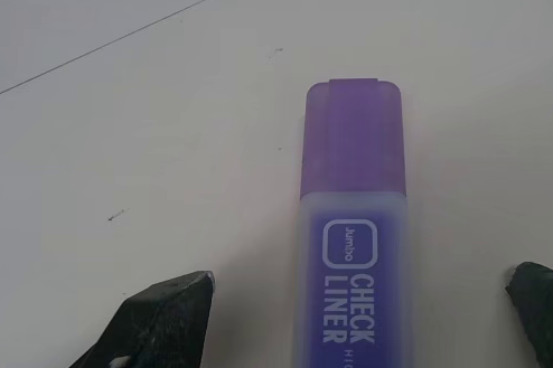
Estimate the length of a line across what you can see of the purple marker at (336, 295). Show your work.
True span ≈ 2.2 cm
Edge pixels: (298, 295), (406, 295)
Span in the image = 406 − 298 = 108 px
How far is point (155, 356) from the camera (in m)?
0.069
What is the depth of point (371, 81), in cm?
11.0
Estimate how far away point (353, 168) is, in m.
0.101
